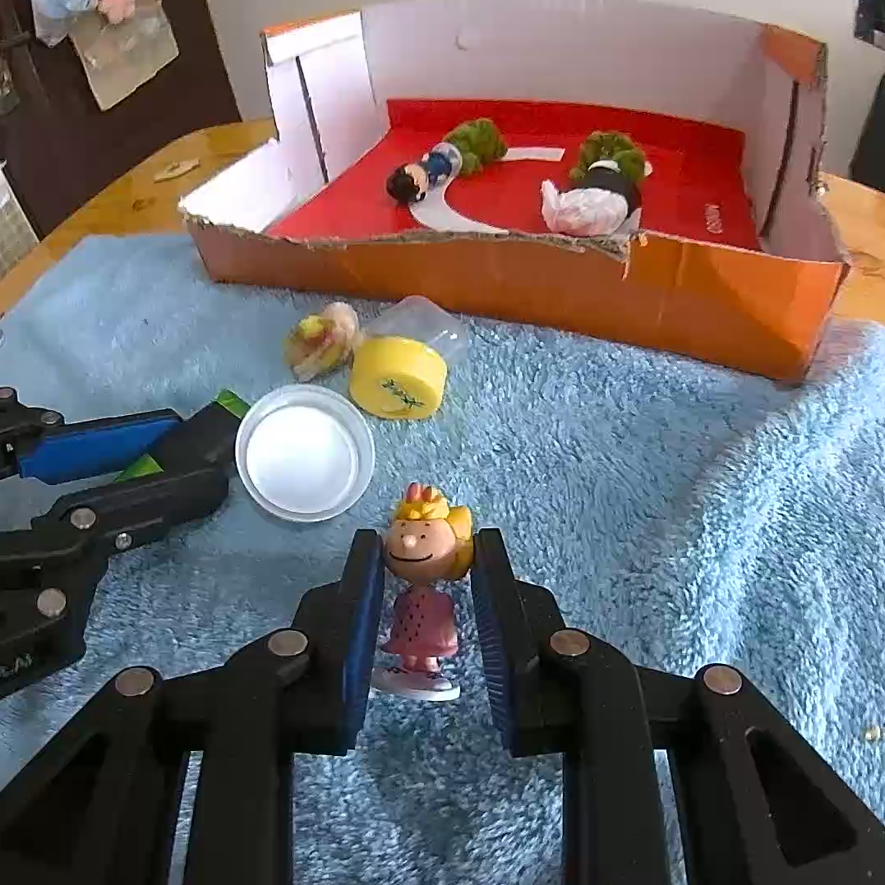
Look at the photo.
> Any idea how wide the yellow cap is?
About 1.1 inches
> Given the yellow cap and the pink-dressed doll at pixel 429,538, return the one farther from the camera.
The yellow cap
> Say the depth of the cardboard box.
About 8.7 inches
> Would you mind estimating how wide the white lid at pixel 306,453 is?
About 1.7 inches
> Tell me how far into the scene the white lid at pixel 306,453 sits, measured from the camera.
About 5.9 inches
